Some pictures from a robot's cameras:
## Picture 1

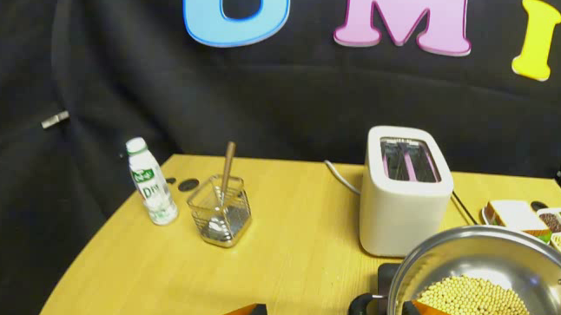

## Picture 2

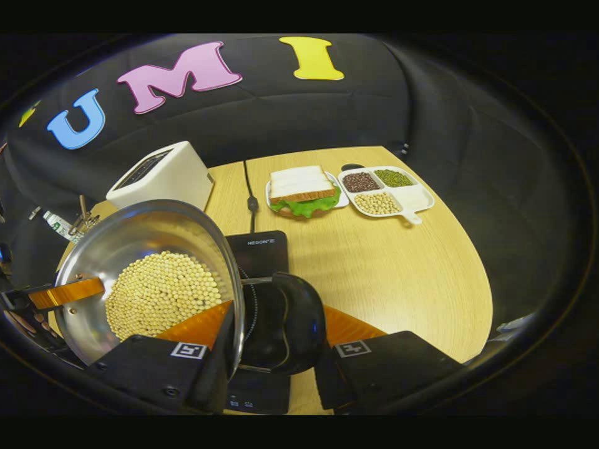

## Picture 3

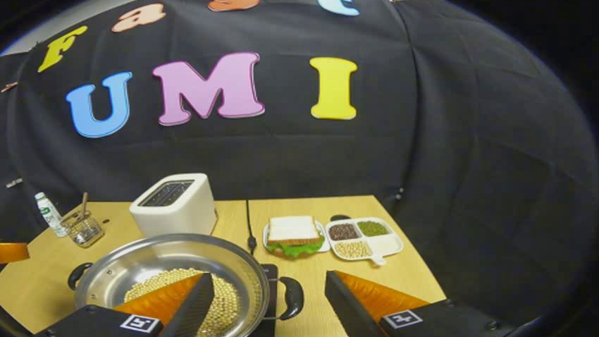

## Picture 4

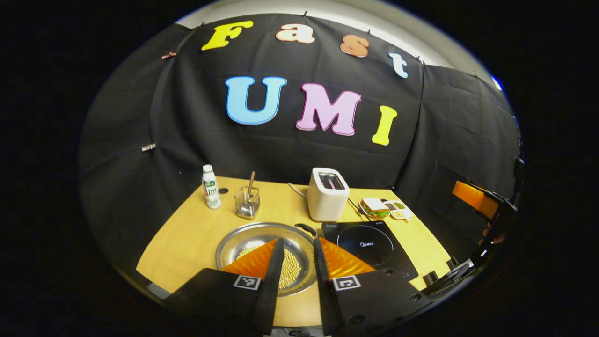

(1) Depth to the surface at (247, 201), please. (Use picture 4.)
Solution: 509 millimeters
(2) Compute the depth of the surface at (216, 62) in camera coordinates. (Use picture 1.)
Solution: 717 millimeters
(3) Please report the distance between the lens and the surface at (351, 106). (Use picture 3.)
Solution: 719 millimeters
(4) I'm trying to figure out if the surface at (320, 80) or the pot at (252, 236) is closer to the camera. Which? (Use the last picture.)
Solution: the pot at (252, 236)
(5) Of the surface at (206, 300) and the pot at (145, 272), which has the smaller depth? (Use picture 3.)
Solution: the surface at (206, 300)
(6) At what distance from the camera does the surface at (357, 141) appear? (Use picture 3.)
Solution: 780 millimeters
